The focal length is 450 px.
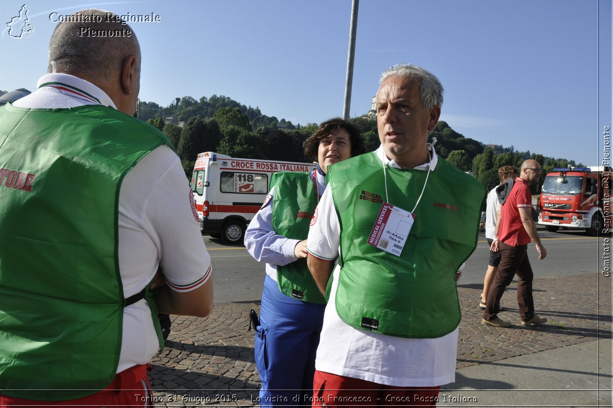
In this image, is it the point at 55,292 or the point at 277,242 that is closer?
the point at 55,292

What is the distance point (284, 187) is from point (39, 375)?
1870mm

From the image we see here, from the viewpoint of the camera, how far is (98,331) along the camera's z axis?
1.25 m

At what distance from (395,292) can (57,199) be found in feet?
4.12

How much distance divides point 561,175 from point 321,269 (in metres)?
22.9

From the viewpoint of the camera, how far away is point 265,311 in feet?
9.24

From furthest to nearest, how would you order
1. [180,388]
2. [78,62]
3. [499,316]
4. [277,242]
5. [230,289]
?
[230,289] > [499,316] > [180,388] > [277,242] > [78,62]

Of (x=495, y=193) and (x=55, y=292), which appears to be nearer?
(x=55, y=292)

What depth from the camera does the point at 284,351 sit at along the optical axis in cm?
263

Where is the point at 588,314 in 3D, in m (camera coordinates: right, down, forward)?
(4.19, 1.64, 6.62)

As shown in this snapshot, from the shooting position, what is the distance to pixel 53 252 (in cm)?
121

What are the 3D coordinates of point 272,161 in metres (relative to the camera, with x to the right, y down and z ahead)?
(-1.11, -1.41, 14.62)

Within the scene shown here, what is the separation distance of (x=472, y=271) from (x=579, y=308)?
3265mm

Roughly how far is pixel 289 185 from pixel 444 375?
1.50 metres

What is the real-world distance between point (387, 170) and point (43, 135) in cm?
136

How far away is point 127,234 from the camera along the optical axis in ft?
4.22

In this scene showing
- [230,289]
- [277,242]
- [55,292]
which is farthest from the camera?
[230,289]

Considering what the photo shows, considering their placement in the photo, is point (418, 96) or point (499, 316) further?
point (499, 316)

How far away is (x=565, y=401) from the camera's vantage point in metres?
3.76

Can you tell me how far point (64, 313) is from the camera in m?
1.22

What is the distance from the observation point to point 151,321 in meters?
1.44

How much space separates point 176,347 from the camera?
453cm

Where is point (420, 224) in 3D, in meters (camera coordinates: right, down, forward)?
(0.48, 0.09, 1.89)
